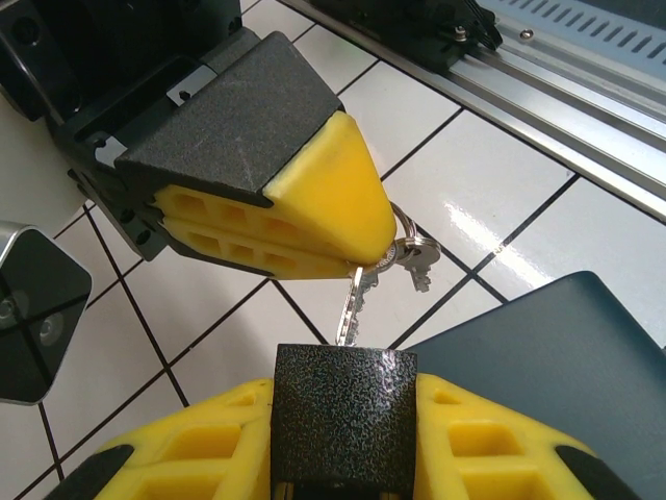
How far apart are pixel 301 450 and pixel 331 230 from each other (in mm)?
51

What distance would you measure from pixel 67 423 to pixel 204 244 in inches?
10.47

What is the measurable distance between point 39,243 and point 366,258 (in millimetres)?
87

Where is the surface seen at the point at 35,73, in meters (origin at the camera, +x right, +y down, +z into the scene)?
(-0.070, -0.042, 0.096)

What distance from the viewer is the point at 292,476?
7.7 cm

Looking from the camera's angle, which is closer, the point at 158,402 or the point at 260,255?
the point at 260,255

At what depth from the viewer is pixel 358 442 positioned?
0.258 ft

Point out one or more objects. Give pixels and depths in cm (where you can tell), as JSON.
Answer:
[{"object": "black speckled padlock", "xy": [346, 420], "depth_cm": 8.1}, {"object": "dark teal box", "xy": [562, 355]}, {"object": "white tiled table", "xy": [500, 199], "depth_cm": 27.9}, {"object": "ring", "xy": [408, 225]}, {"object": "silver key", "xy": [351, 300]}]

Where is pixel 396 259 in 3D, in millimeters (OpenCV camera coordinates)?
(20, 2, 127)

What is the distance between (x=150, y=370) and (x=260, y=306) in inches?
3.72

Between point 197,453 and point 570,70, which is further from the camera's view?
point 570,70

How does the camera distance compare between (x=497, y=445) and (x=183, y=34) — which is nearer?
(x=497, y=445)

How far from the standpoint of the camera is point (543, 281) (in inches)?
9.77

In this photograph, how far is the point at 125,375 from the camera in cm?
30.5

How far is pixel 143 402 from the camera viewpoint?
0.291 metres

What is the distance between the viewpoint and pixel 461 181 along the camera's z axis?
294 mm

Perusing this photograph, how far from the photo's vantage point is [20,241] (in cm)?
10.1

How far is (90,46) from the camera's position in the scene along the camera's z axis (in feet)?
0.335
